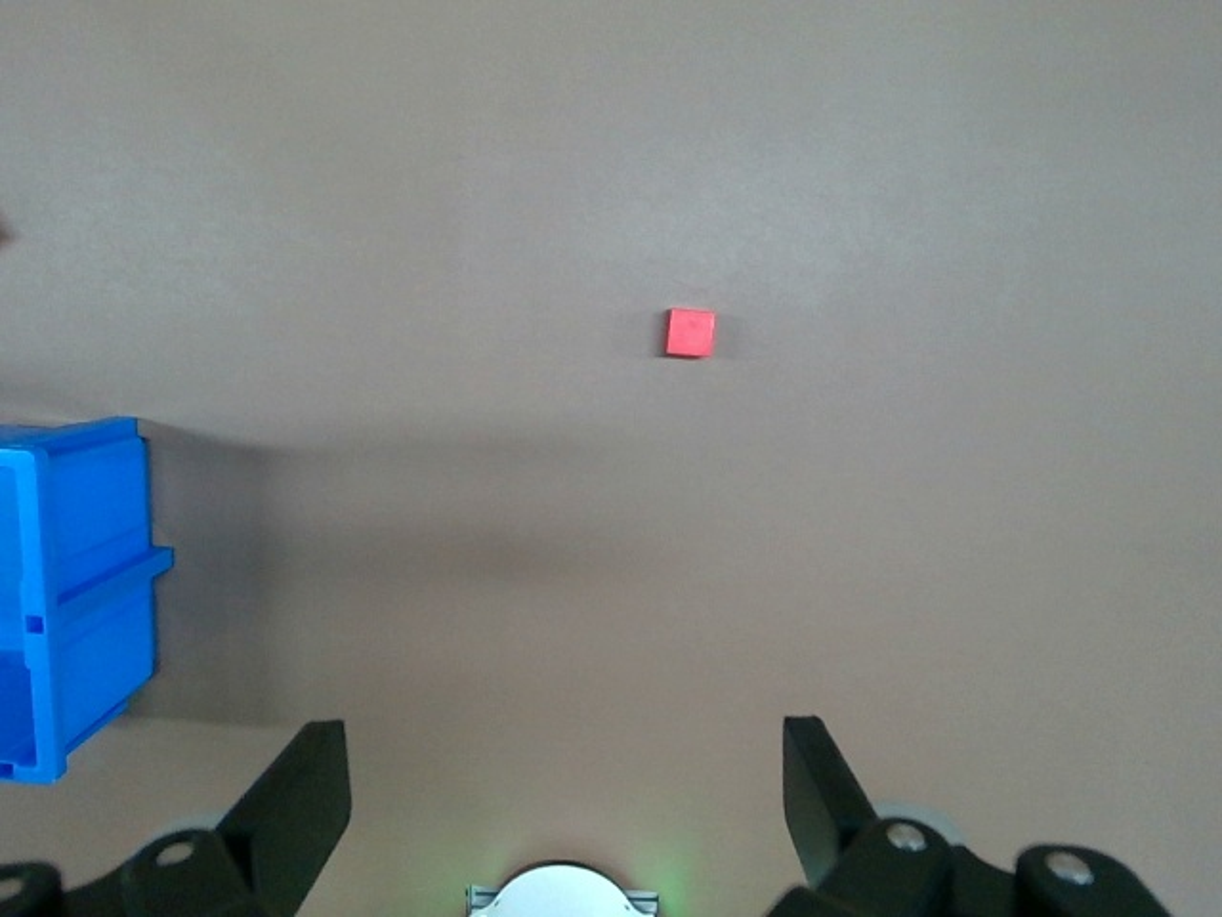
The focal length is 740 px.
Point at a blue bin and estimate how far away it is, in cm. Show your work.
Location: (83, 562)
Endpoints: (85, 425), (85, 740)
Apparent size = 740 - 425 = 315 px
Actual size ~ 24.6 cm
Distance from the camera = focal length * actual size / apparent size = 740 * 24.6 / 315 = 57.8 cm
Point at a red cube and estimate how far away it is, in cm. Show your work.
Location: (690, 329)
Endpoints: (688, 355), (693, 310)
Apparent size = sqrt((693 - 688)**2 + (355 - 310)**2) = 45 px
Actual size ~ 3.6 cm
Distance from the camera = focal length * actual size / apparent size = 740 * 3.6 / 45 = 59.2 cm
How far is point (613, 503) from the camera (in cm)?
64.2
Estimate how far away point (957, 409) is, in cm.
62.3
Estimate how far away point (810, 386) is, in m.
0.62
